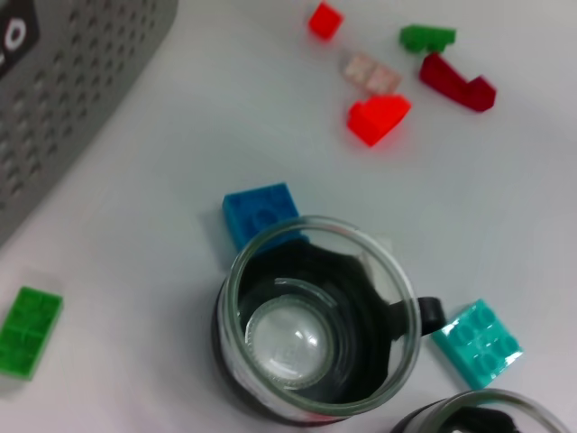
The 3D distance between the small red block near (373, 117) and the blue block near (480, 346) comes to 0.13 metres.
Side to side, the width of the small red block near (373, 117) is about 0.02 metres.
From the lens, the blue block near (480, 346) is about 0.25 metres away.
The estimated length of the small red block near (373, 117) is 0.03 metres.
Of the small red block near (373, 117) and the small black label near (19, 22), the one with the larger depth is the small red block.
